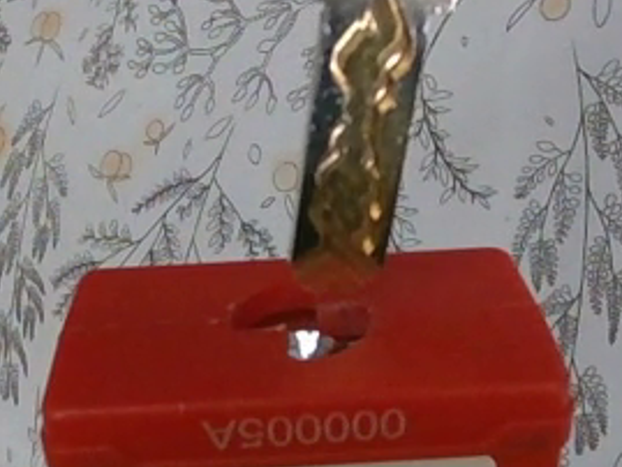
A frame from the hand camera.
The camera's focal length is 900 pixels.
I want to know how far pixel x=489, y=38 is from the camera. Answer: 24 cm
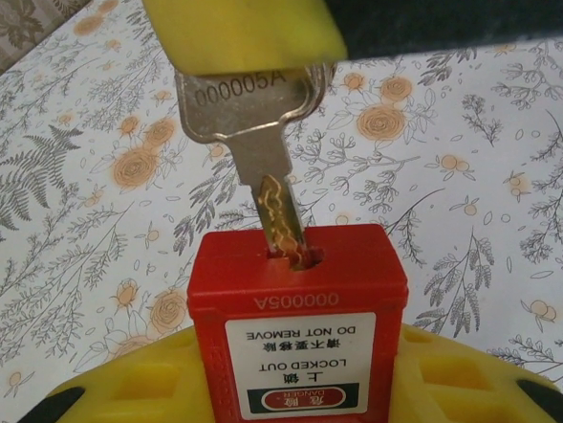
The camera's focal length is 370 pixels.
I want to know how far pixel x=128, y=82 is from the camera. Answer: 40 cm
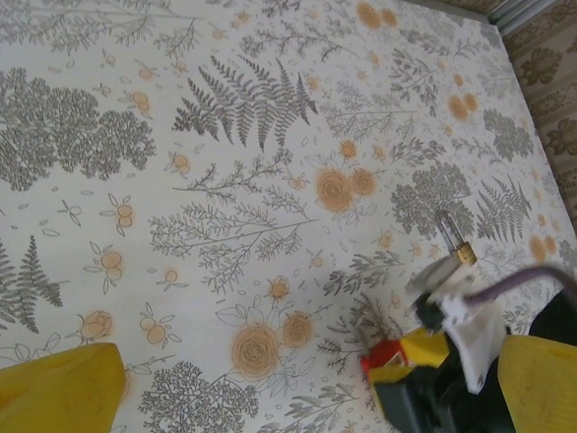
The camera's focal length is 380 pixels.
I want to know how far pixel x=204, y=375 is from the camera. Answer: 28 cm
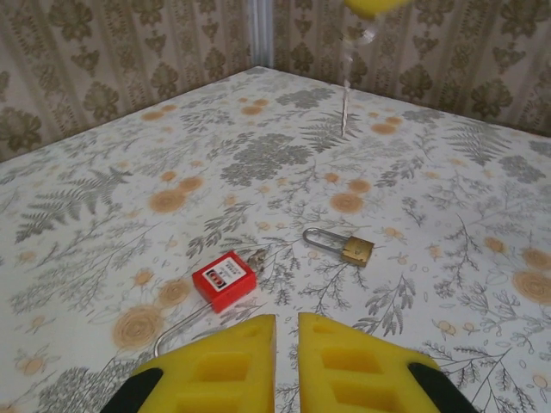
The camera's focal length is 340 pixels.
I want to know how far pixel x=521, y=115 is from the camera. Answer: 58 cm
